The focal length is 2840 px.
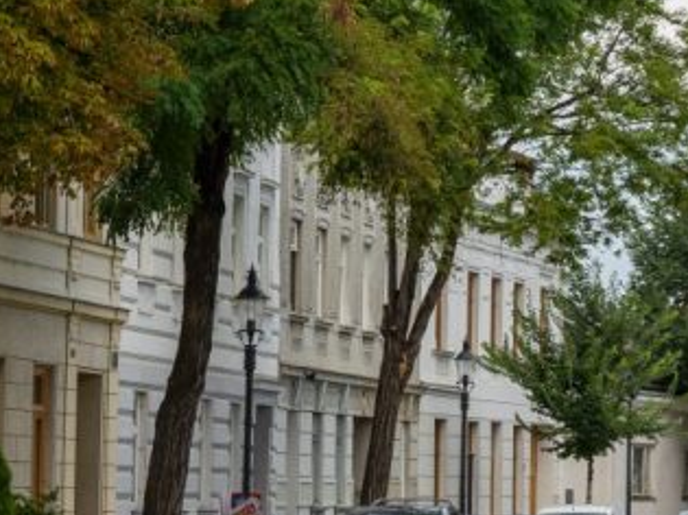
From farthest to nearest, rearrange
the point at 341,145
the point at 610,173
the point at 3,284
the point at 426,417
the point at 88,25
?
the point at 426,417
the point at 610,173
the point at 3,284
the point at 341,145
the point at 88,25

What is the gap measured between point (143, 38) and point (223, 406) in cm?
2455

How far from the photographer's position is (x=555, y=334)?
7339cm

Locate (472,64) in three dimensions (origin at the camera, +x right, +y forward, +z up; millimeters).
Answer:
(1598, 35456, 2400)

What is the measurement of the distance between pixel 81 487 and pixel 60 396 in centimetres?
239

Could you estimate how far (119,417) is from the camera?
43639mm

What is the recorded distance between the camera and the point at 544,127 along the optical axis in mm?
50175

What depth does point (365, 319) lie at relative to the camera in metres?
62.7

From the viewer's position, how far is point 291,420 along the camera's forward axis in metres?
56.4

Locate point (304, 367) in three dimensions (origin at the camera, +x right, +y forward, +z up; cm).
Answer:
(-78, 5661, -220)

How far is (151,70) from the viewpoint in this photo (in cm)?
2589

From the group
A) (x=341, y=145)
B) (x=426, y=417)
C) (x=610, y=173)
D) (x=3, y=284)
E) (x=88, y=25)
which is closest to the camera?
(x=88, y=25)

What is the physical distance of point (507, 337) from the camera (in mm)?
74281

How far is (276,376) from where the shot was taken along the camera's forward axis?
179 feet

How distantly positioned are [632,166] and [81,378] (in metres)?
12.7

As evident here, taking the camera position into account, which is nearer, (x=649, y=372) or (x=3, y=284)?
(x=3, y=284)

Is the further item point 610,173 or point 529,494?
point 529,494

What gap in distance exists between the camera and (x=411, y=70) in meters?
31.9

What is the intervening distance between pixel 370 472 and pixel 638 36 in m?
9.25

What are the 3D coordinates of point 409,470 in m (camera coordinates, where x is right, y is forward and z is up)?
(1.52, 66.11, -4.95)

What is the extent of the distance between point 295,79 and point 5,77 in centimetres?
644

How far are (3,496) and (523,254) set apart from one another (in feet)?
134
